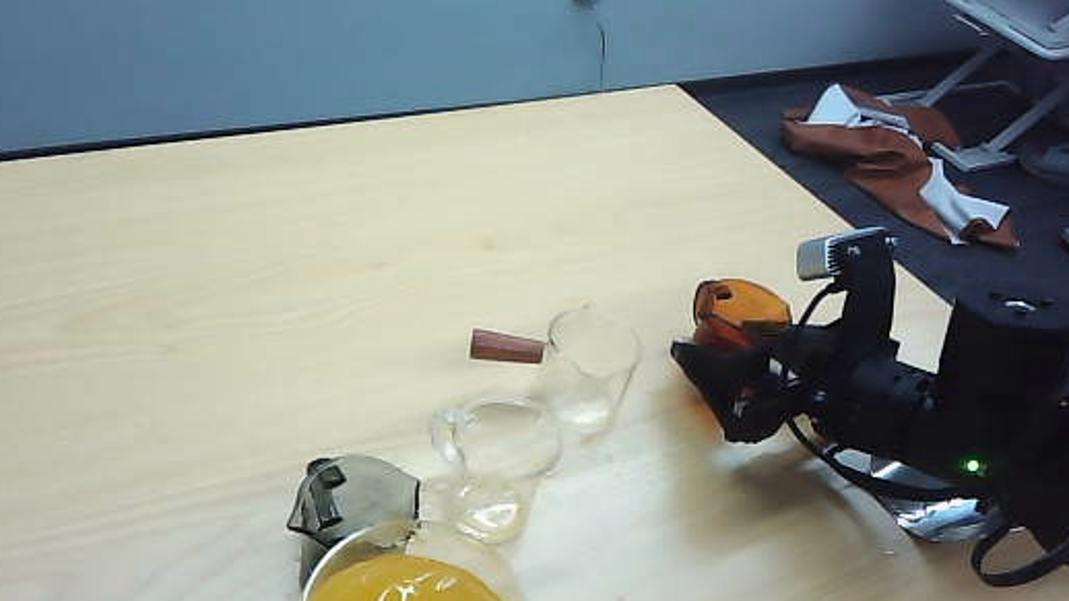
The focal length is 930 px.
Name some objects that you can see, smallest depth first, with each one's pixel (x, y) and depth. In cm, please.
1. clear glass cup: [500, 449]; 57.7 cm
2. brown wooden handle: [486, 343]; 57.9 cm
3. clear glass cup: [591, 356]; 65.5 cm
4. brown cloth: [886, 164]; 278.2 cm

